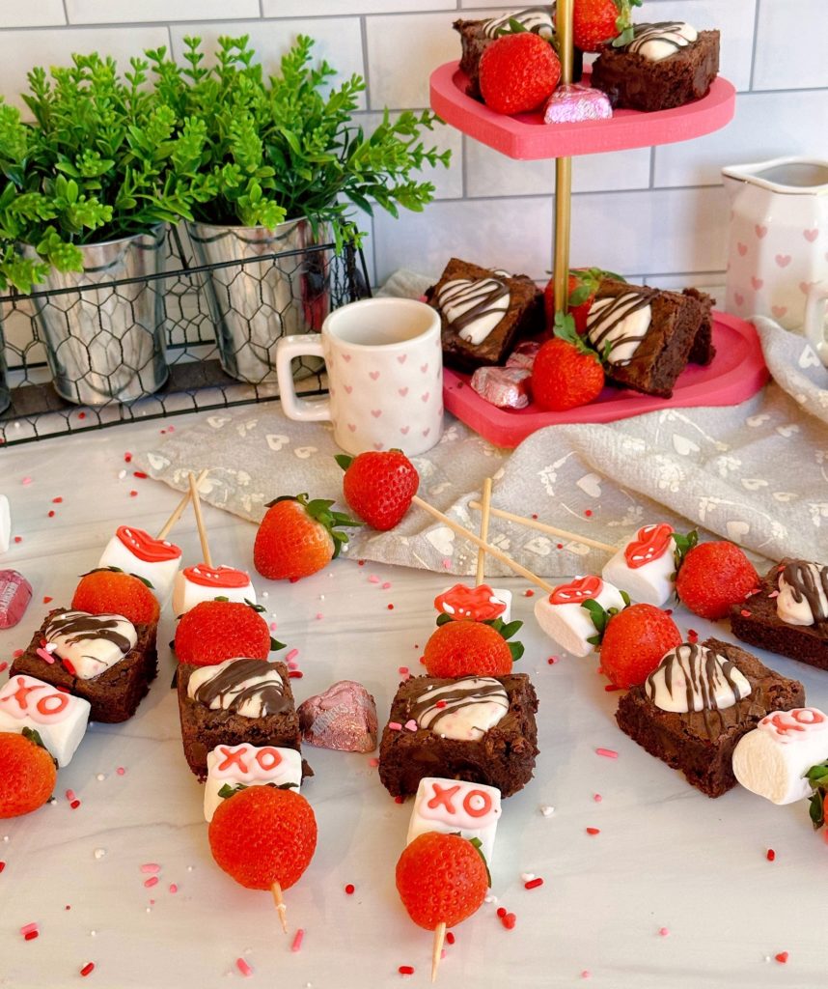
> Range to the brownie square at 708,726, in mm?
742 mm
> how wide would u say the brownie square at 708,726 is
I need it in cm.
6.1 cm
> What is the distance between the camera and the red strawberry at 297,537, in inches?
33.9 in
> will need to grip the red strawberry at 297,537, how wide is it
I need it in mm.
40 mm
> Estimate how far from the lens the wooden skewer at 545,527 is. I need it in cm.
85.5 cm
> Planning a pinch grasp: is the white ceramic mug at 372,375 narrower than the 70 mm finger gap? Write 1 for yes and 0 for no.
0
